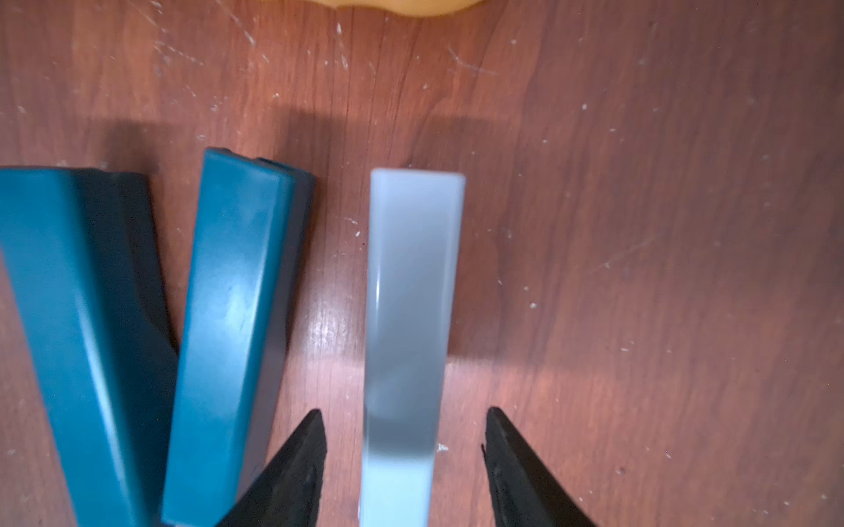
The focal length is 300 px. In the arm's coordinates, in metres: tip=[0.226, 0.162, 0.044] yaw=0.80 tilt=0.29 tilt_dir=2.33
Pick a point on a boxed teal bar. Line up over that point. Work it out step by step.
Boxed teal bar: pixel (253, 193)
Going straight down, the gripper lands at: (411, 427)
Error right in the picture ≈ -0.046 m
Error up in the picture ≈ 0.069 m
Picture right, in the arm's axes = (cos(yaw), sin(yaw)) = (cos(0.80), sin(0.80)) = (0.697, 0.717)
Picture up, in the arm's axes = (-sin(yaw), cos(yaw)) = (-0.717, 0.697)
Move = error right × picture right + error up × picture up = -0.046 × (0.697, 0.717) + 0.069 × (-0.717, 0.697) = (-0.082, 0.015) m
Target = tip + move = (0.226, 0.162) + (-0.082, 0.015) = (0.144, 0.177) m
Distance to move = √((-0.082)² + 0.015²) = 0.083 m
Lined up before the move (within 0.02 m)? 0.083 ≥ 0.02, so no
